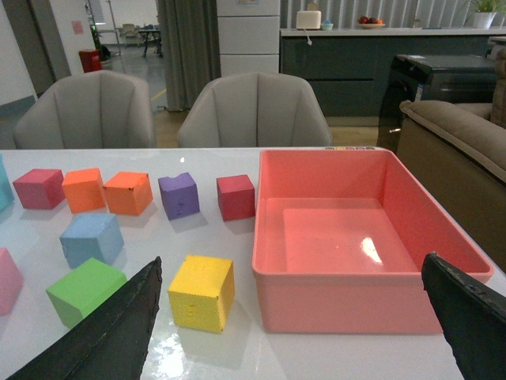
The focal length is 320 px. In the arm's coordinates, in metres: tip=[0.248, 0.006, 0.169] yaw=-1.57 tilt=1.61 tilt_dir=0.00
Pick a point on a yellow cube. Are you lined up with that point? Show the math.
Yellow cube: at (202, 288)
Spot straight below the gripper: below the image
Offset right in the image ≈ -0.071 m
Offset up in the image ≈ 0.184 m
Image right, in the arm's axes = (cos(yaw), sin(yaw)) = (cos(-1.57), sin(-1.57)) = (0.001, -1.000)
Image up, in the arm's axes = (-sin(yaw), cos(yaw)) = (1.000, 0.001)
Move = offset right × image right + offset up × image up = -0.071 × (0.001, -1.000) + 0.184 × (1.000, 0.001) = (0.184, 0.071) m
New position = tip + move = (0.248, 0.006) + (0.184, 0.071) = (0.432, 0.077) m
Length of the move = √(0.184² + 0.071²) = 0.197 m
Lined up (within 0.02 m)? 0.197 ≥ 0.02, so no
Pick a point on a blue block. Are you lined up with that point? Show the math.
Blue block: at (93, 235)
Spot straight below the gripper: below the image
Offset right in the image ≈ -0.238 m
Offset up in the image ≈ 0.284 m
Image right, in the arm's axes = (cos(yaw), sin(yaw)) = (cos(-1.57), sin(-1.57)) = (0.001, -1.000)
Image up, in the arm's axes = (-sin(yaw), cos(yaw)) = (1.000, 0.001)
Move = offset right × image right + offset up × image up = -0.238 × (0.001, -1.000) + 0.284 × (1.000, 0.001) = (0.284, 0.238) m
New position = tip + move = (0.248, 0.006) + (0.284, 0.238) = (0.532, 0.244) m
Length of the move = √(0.284² + 0.238²) = 0.371 m
Lined up (within 0.02 m)? 0.371 ≥ 0.02, so no
